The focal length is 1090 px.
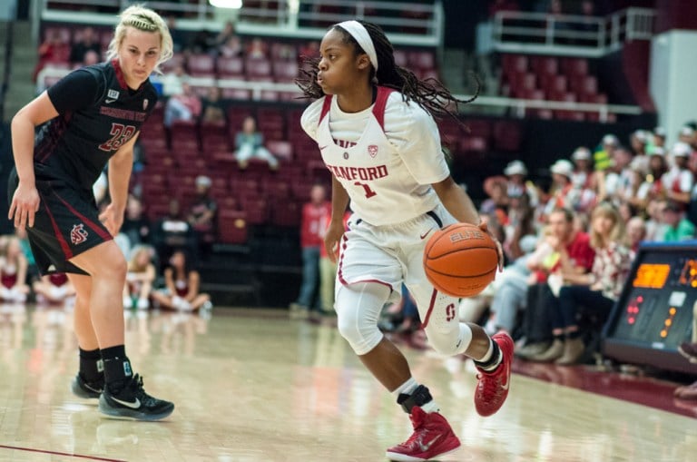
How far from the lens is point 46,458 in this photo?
3.89 m

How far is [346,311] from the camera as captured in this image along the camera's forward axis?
4.33 m

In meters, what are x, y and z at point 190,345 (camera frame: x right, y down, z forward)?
(-1.35, 0.97, 9.23)

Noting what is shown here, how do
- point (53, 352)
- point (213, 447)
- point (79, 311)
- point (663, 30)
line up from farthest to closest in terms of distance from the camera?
point (663, 30)
point (53, 352)
point (79, 311)
point (213, 447)

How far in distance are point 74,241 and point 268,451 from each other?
1354 millimetres

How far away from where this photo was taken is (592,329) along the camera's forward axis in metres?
9.27

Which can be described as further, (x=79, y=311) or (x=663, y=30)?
(x=663, y=30)

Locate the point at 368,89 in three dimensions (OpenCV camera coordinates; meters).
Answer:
(0.08, -0.58, 4.45)

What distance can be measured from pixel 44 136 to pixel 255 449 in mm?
1848

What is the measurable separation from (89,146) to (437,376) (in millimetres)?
3497

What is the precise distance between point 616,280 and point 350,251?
506 cm

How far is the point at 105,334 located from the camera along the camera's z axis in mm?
4922

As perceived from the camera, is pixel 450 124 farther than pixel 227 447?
Yes

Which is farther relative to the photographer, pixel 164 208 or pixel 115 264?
pixel 164 208

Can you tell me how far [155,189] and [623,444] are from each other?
480 inches

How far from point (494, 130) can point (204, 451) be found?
14469 millimetres

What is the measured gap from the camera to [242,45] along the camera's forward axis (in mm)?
20781

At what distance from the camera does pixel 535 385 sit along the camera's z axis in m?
7.40

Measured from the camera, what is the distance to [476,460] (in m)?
4.35

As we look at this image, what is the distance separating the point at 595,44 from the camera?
880 inches

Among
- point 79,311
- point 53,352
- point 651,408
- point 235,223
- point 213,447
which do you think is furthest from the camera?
point 235,223

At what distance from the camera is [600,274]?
9.19 m

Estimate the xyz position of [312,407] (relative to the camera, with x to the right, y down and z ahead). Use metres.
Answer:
(-0.19, 0.93, 5.73)
